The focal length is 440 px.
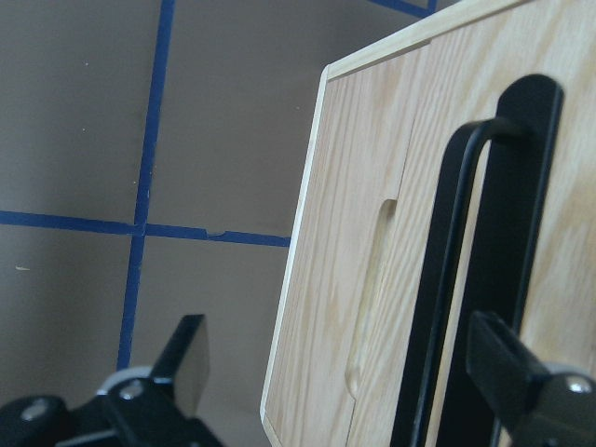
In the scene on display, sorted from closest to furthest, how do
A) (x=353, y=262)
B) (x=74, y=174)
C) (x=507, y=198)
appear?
(x=507, y=198), (x=353, y=262), (x=74, y=174)

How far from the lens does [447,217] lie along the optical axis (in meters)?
0.160

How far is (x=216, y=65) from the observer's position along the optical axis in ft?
1.168

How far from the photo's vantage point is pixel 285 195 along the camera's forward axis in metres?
0.393

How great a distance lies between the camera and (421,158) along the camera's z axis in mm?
228

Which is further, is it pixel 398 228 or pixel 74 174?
pixel 74 174

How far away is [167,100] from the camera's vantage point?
347 millimetres

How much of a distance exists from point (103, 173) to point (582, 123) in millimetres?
316

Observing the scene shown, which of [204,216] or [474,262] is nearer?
[474,262]

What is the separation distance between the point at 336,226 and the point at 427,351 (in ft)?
0.526

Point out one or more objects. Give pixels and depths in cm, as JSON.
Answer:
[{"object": "handle", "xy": [450, 279], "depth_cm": 15.8}, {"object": "oblong cutout", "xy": [372, 299], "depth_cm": 25.6}]

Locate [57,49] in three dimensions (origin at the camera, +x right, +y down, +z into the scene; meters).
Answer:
(-0.181, -0.125, 0.316)

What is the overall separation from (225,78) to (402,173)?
0.191 meters

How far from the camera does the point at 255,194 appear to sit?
15.09 inches

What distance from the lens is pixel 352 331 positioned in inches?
10.71

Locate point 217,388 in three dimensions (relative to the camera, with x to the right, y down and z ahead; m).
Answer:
(-0.081, 0.153, 0.398)

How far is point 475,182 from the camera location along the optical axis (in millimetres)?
180

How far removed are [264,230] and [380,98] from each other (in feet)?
0.540
